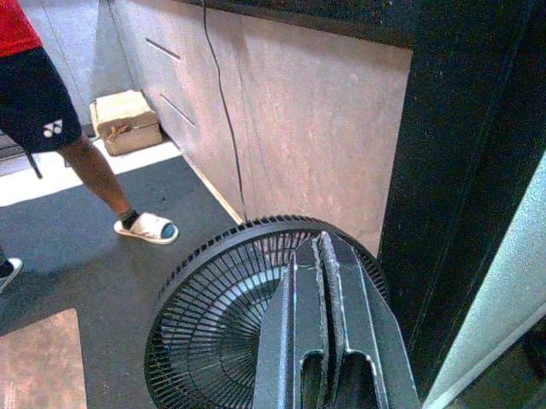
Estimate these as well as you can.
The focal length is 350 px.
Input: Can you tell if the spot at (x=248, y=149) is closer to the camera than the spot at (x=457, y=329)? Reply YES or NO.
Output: NO.
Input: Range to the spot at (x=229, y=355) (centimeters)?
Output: 44.5
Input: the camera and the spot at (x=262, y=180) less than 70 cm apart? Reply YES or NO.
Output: NO.
